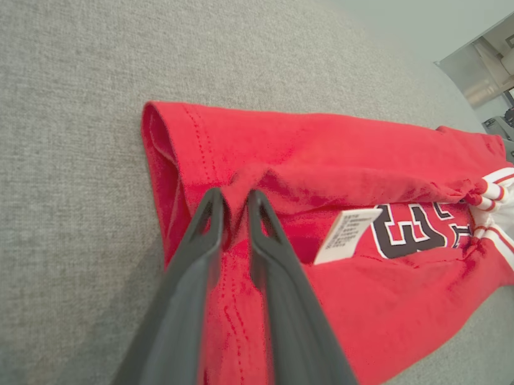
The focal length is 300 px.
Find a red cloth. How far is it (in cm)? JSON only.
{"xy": [403, 297], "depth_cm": 17.2}
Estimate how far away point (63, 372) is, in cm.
9.0
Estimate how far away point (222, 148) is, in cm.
13.1
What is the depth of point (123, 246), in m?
0.11
